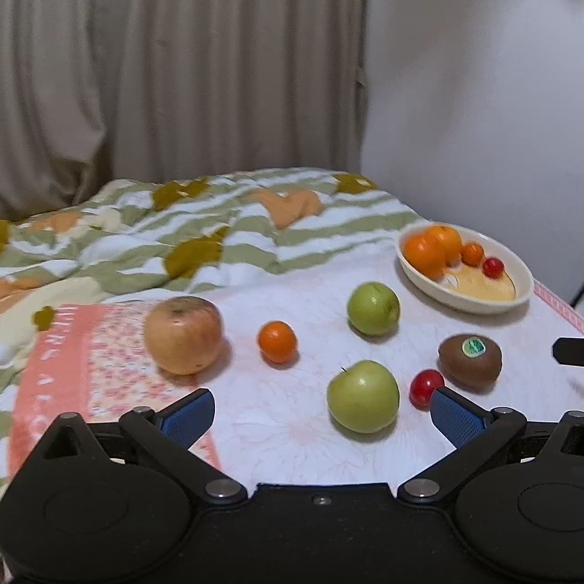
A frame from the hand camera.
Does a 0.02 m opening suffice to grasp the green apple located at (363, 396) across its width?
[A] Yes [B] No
[B] No

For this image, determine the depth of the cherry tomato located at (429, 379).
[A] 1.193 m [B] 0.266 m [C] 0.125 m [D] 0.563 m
[B] 0.266 m

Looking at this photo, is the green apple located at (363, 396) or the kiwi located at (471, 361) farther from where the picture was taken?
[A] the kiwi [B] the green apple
[A] the kiwi

